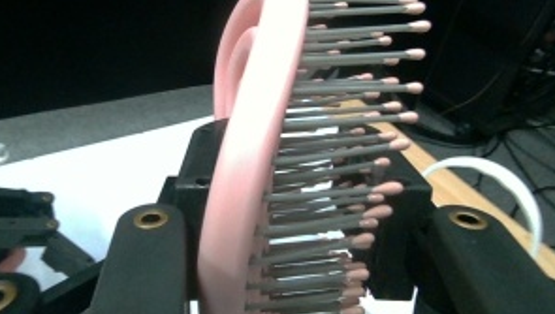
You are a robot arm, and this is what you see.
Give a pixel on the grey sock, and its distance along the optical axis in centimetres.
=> Can't see any grey sock
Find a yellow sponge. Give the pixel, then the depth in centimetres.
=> Not in frame
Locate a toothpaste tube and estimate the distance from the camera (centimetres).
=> Not in this picture
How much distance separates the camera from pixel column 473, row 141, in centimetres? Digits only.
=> 167
